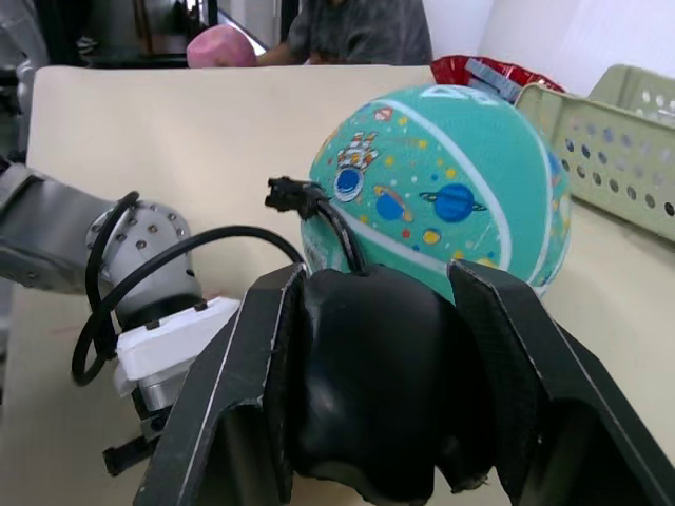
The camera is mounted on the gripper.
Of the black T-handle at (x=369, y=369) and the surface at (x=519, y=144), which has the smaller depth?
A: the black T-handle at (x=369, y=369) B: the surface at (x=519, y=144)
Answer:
A: the black T-handle at (x=369, y=369)
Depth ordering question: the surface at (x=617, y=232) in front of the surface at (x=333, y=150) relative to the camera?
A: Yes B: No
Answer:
B: No
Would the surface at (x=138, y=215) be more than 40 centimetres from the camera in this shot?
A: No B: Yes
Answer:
A: No
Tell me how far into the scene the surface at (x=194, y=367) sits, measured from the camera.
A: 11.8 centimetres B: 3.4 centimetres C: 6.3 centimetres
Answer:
C: 6.3 centimetres
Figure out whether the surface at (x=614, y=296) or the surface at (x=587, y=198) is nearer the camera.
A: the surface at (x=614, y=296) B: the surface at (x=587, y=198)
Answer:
A: the surface at (x=614, y=296)
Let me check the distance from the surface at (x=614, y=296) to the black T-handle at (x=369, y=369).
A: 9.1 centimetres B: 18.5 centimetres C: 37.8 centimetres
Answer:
C: 37.8 centimetres
